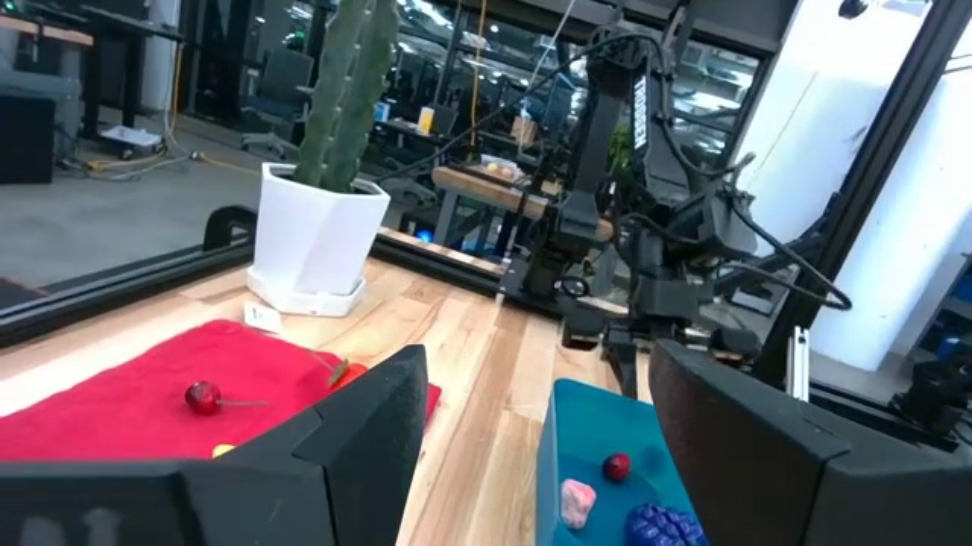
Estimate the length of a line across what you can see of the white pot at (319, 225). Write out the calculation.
Real span ≈ 11.6 cm
Edges: (256, 232), (366, 255)
Apparent span = √((366 - 256)² + (255 - 232)²) = 112 px
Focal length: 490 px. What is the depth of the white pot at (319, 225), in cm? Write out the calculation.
Distance = focal length × real span / apparent span = 490 × 11.6 / 112 = 50.8 cm
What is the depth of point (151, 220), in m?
2.688
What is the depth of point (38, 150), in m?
2.649
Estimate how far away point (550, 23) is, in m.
4.497
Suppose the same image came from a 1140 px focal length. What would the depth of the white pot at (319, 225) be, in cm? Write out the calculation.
Distance = focal length × real span / apparent span = 1140 × 11.6 / 112 = 118.1 cm
